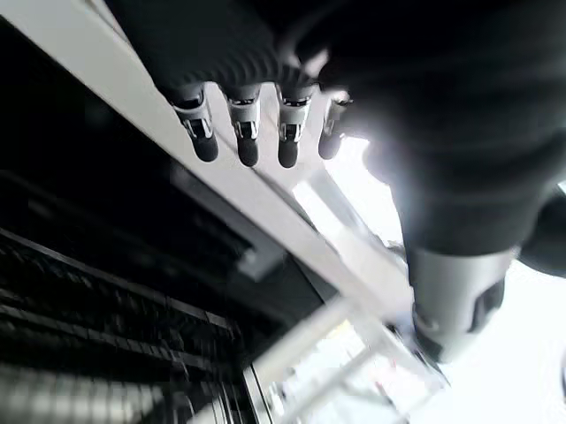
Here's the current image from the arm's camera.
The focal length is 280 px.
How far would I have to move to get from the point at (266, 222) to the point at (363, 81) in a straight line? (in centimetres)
About 25.0 cm apart.
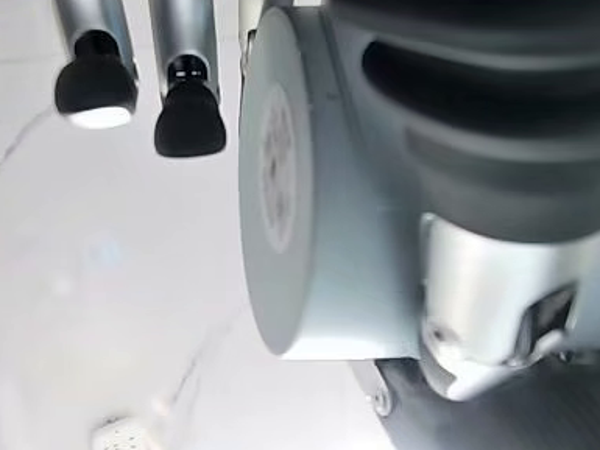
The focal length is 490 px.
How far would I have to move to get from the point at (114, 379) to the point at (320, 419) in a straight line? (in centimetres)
About 38.0 cm apart.
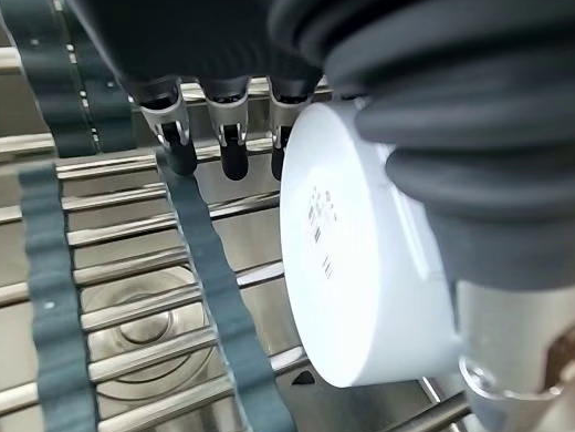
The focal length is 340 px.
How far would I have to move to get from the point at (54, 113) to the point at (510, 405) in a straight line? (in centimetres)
About 16.0 cm apart.
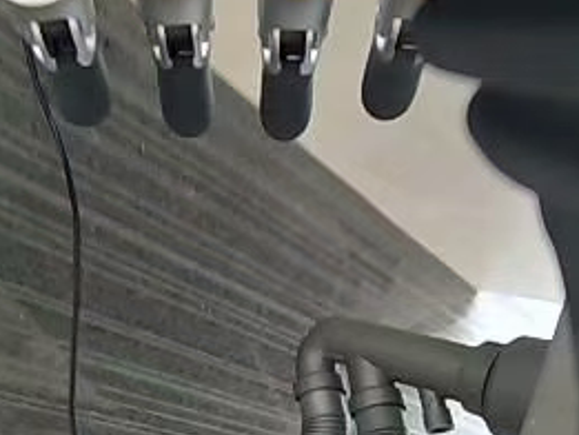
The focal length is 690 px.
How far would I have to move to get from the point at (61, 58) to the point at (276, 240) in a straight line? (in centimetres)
About 79.6 cm apart.
